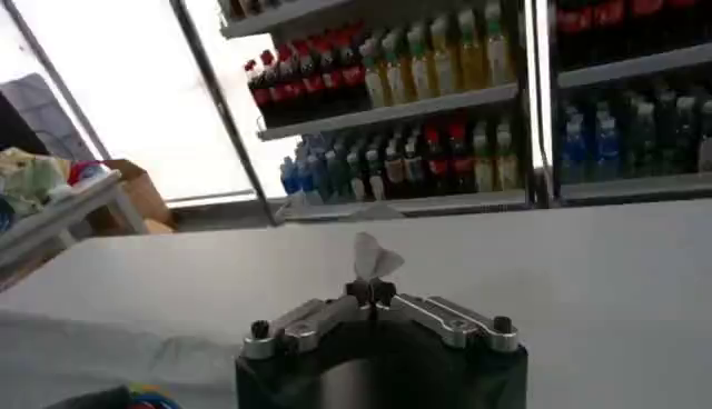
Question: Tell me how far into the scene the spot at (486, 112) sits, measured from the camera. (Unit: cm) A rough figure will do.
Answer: 124 cm.

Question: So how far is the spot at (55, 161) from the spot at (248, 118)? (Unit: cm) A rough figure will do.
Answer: 108 cm.

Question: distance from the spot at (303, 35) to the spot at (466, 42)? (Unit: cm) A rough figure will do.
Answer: 73 cm.

